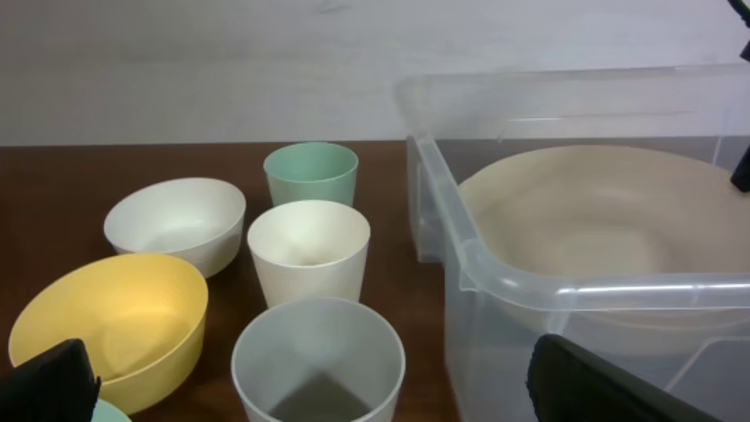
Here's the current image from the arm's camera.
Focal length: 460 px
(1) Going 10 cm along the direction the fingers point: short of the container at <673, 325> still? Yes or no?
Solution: no
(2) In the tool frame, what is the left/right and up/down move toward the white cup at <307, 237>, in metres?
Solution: Shift 0.007 m to the left and 0.097 m down.
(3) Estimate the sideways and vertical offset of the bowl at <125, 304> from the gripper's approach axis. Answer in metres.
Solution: The alignment correction needed for the bowl at <125, 304> in the gripper's frame is 0.144 m to the left and 0.149 m down.
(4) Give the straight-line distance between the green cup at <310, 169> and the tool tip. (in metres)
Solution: 0.321 m, roughly.
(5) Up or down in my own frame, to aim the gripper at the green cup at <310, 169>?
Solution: Go down.
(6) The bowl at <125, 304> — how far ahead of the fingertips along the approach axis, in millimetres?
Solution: Close to 202 mm.
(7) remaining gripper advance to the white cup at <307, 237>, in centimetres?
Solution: About 21.5 cm along the axis.
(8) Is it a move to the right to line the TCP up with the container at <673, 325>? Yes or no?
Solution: yes
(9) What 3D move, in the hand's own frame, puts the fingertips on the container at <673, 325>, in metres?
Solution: In gripper coordinates, the offset from the fingertips to the container at <673, 325> is 0.143 m to the right, 0.052 m down and 0.070 m forward.
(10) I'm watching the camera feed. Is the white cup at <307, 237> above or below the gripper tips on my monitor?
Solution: The white cup at <307, 237> appears above the gripper tips in the picture.
